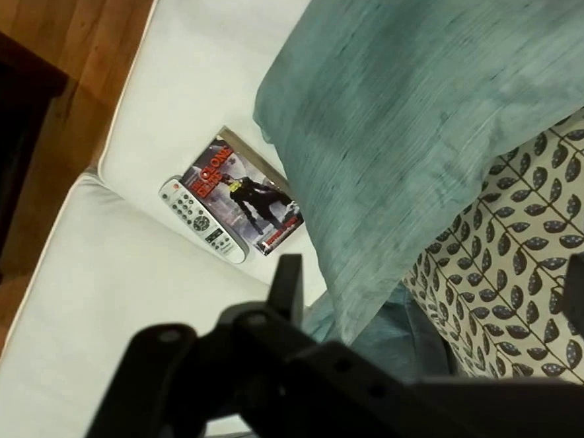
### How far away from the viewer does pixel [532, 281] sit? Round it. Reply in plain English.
From the viewpoint of this photo, pixel [532, 281] is 39 cm away.

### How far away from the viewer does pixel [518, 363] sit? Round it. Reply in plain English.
From the viewpoint of this photo, pixel [518, 363] is 40 cm away.

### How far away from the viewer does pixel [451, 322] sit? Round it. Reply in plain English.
From the viewpoint of this photo, pixel [451, 322] is 48 cm away.

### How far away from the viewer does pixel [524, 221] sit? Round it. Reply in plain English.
From the viewpoint of this photo, pixel [524, 221] is 40 cm away.

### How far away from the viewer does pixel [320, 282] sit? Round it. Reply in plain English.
From the viewpoint of this photo, pixel [320, 282] is 78 cm away.

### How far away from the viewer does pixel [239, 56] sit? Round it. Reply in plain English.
From the viewpoint of this photo, pixel [239, 56] is 66 cm away.

